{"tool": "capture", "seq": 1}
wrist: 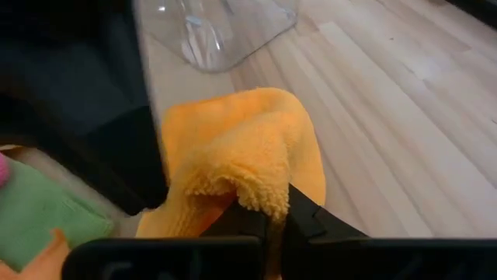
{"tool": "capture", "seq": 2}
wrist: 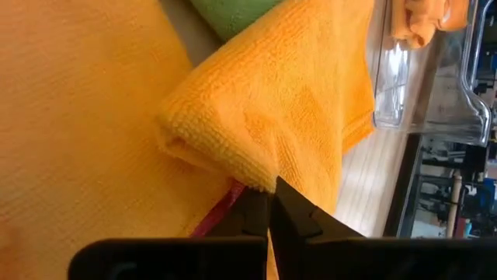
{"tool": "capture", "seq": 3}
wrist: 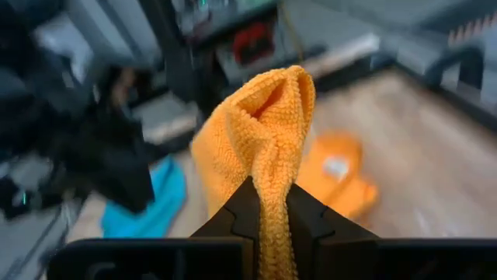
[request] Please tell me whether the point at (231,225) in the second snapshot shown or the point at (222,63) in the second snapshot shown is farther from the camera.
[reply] point at (222,63) in the second snapshot shown
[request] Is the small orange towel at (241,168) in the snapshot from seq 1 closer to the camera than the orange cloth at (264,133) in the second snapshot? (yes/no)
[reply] Yes.
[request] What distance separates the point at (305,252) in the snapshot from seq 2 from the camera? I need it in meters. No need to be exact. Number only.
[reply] 0.06
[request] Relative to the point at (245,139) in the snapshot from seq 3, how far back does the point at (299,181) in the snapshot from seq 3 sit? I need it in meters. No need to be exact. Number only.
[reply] 0.21
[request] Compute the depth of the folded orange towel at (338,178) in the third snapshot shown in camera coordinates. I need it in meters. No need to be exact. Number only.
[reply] 0.29
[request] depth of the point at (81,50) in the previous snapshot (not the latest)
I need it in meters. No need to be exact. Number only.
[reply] 0.08
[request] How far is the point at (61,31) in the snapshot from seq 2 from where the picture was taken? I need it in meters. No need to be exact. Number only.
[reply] 0.08
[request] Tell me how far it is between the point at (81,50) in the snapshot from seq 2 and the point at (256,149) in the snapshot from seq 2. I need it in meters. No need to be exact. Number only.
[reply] 0.07
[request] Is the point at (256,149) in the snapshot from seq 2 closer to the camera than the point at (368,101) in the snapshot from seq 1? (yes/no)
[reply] Yes.
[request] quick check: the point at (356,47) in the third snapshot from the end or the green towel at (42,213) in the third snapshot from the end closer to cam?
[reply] green towel at (42,213) in the third snapshot from the end
